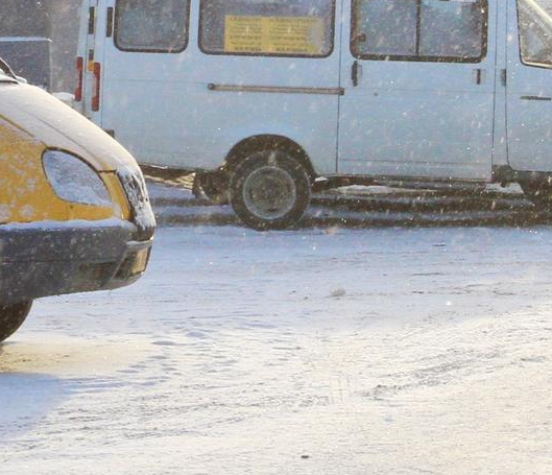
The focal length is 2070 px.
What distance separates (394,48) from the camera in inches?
692

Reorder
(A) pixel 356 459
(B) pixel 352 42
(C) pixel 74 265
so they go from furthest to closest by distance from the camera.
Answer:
(B) pixel 352 42
(C) pixel 74 265
(A) pixel 356 459

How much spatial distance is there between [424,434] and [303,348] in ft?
8.22

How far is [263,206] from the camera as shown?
57.8ft

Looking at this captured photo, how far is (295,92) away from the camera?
17575 mm

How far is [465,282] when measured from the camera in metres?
13.1

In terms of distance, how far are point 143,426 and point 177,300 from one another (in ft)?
14.5

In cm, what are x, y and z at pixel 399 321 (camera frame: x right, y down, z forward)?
(67, 45, 1125)

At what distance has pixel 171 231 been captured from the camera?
1772 centimetres

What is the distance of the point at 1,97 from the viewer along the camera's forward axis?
30.8ft

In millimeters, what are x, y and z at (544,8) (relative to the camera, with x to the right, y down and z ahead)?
(2257, -1922, 17495)

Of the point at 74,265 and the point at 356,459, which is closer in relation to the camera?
the point at 356,459

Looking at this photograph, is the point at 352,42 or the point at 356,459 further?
the point at 352,42

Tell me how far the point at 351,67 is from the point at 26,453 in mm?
10527

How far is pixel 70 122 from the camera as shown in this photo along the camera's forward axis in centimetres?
962

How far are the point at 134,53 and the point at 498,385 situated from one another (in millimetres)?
9383

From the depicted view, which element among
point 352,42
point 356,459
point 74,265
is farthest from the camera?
point 352,42

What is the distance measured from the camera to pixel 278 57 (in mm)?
17632

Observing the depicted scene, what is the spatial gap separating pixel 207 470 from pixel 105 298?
5483 mm

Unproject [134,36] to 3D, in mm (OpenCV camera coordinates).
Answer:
(-1213, -1720, 17767)

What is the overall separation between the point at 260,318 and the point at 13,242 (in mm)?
2430

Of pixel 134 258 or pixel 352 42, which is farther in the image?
pixel 352 42

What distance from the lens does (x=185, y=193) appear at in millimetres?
22763
